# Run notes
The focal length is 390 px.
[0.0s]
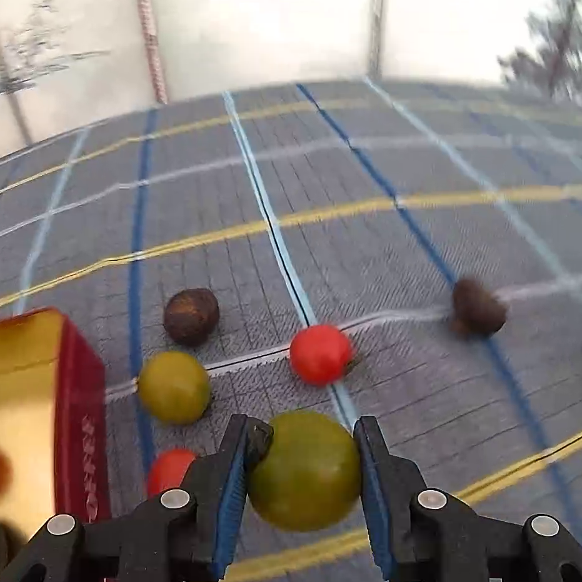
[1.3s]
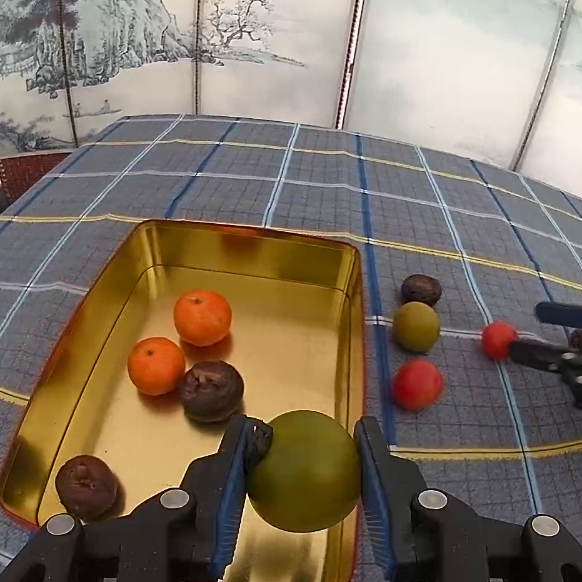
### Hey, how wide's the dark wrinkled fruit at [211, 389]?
roughly 0.039 m

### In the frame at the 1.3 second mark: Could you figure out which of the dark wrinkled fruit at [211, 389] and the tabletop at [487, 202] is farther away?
It's the tabletop.

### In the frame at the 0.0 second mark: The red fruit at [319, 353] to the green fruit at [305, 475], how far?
Roughly 0.096 m in a straight line.

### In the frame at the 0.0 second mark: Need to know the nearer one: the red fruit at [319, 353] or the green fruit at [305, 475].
The green fruit.

